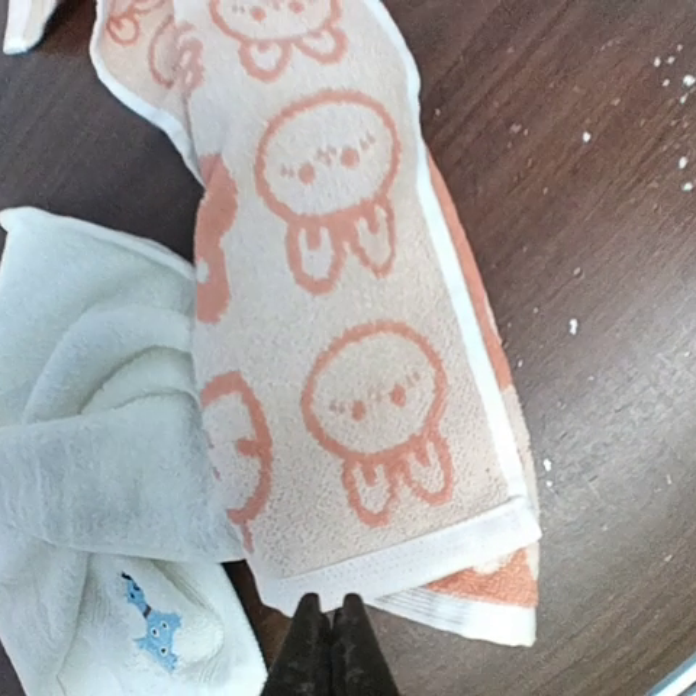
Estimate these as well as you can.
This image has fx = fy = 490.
how far left or right do the fingers have to go to be in line with the cream towel located at (70, 450)
Use cm.
=> With respect to the gripper tips, the lateral displacement of the cream towel located at (70, 450) is 10.4cm left.
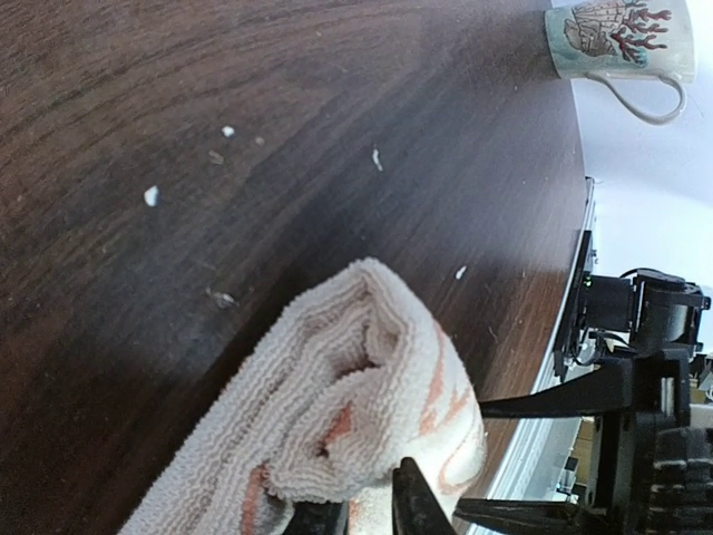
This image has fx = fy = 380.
how far left or right do the fingers have to go to be in line with the towel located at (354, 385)
Use cm.
=> With respect to the gripper tips, the lateral displacement of the towel is 0.3cm left.
